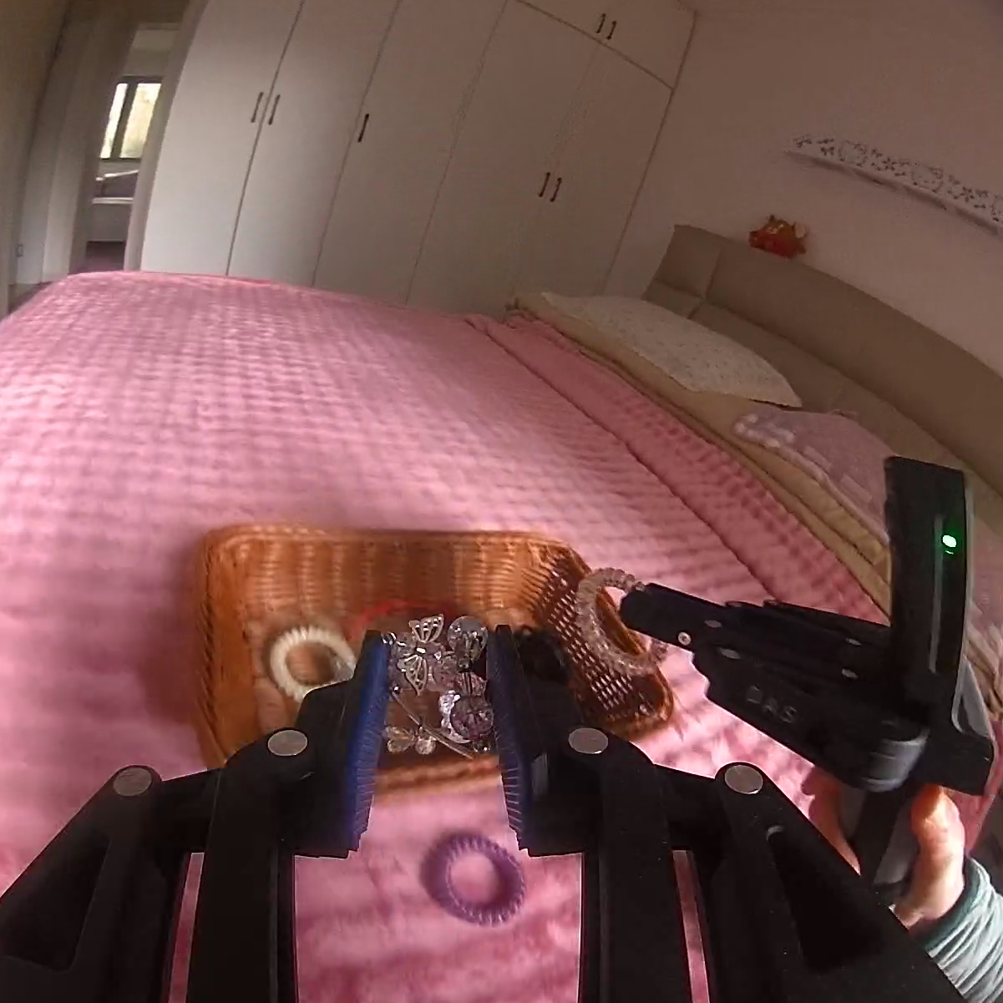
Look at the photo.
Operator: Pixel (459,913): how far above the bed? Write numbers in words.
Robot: Zero centimetres
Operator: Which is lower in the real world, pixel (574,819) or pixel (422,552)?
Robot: Pixel (422,552)
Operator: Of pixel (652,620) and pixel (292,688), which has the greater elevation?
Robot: Pixel (652,620)
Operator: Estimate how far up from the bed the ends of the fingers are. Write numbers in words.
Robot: Seventeen centimetres
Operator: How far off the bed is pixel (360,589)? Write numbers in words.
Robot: Two centimetres
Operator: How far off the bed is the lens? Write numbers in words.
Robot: Twenty-seven centimetres
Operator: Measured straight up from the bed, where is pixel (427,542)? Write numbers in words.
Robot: Five centimetres
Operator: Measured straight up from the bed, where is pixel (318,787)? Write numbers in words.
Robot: Nineteen centimetres
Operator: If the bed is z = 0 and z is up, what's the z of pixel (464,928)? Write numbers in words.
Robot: Zero centimetres
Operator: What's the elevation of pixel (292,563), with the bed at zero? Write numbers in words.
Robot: Four centimetres
